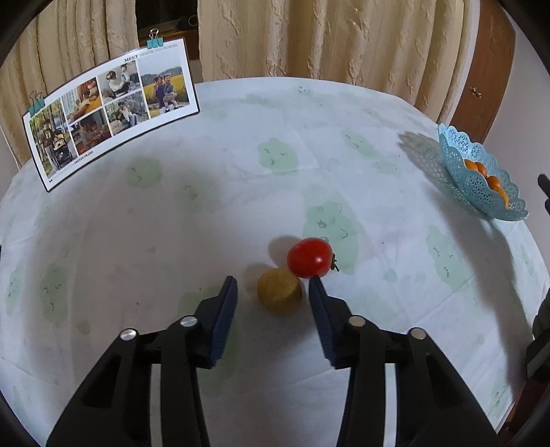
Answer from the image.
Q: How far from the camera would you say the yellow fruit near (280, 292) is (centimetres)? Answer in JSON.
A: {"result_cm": 11.3}
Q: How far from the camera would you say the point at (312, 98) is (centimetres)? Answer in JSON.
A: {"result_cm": 35.3}
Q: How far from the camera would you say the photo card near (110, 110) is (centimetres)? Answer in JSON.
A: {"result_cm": 20.6}
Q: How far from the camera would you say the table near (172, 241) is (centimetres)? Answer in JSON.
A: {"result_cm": 15.1}
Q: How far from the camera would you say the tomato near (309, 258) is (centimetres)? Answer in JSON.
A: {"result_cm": 12.4}
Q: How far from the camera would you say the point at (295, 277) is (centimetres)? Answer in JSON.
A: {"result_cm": 12.2}
